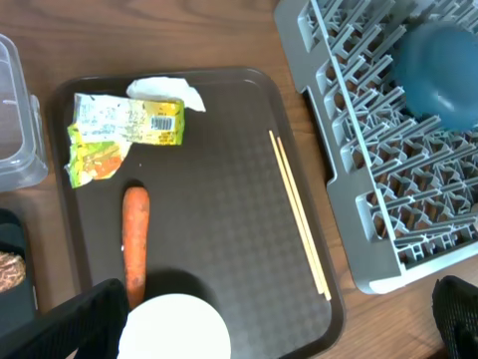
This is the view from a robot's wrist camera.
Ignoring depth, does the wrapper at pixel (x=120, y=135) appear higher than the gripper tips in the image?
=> yep
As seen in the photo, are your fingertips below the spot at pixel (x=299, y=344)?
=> nope
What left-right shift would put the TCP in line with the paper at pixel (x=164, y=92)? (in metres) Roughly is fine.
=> left by 0.15 m
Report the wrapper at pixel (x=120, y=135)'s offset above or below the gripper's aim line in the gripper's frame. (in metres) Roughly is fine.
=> down by 0.05 m
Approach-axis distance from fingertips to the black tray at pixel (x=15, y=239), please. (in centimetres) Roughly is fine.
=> 20 cm
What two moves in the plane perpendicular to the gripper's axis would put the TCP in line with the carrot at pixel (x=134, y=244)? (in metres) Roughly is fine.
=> left by 0.16 m; down by 0.15 m
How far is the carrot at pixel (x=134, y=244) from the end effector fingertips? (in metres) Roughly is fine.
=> 0.31 m
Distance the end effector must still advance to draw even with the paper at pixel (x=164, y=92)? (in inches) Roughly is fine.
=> 14 in
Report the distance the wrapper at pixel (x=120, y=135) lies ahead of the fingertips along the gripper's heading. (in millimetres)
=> 292 mm
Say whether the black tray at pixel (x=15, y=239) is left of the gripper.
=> yep
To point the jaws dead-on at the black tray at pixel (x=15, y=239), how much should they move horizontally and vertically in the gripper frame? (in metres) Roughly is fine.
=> left by 0.28 m; down by 0.13 m
